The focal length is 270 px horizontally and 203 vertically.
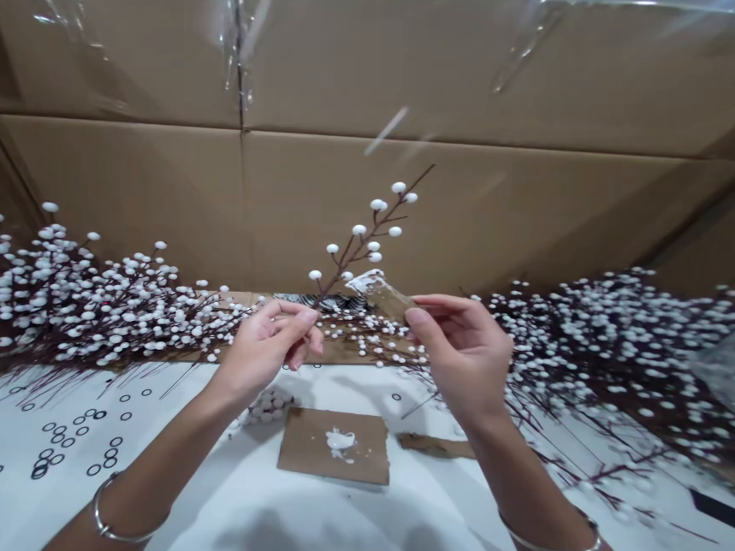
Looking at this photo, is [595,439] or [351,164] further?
[595,439]

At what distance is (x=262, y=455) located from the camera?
288mm

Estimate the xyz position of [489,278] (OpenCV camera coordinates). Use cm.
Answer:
(23.8, 1.3, 64.4)

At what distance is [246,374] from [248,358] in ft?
0.049

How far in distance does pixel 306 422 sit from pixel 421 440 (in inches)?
6.17

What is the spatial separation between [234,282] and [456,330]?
1.368ft

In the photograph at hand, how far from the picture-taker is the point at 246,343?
0.189 m

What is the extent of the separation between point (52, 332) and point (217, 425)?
0.424 m

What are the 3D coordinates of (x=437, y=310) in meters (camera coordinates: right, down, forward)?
(0.056, 0.042, 0.255)

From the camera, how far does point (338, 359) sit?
0.488 metres

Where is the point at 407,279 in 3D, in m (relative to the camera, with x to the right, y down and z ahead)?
(0.071, 0.012, 0.569)

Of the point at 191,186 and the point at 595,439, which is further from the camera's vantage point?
the point at 595,439

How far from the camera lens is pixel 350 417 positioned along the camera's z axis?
0.363 metres

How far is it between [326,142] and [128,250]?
1.405 feet

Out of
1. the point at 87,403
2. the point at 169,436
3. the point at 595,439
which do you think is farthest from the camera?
the point at 595,439

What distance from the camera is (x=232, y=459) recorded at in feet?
0.899

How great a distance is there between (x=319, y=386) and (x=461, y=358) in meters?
0.291

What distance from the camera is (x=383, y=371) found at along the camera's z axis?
487mm

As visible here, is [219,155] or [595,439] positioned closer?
[219,155]

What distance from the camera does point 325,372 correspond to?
1.473ft

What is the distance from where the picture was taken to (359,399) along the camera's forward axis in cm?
41.5

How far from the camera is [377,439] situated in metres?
0.342

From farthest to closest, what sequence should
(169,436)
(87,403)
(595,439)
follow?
1. (595,439)
2. (87,403)
3. (169,436)
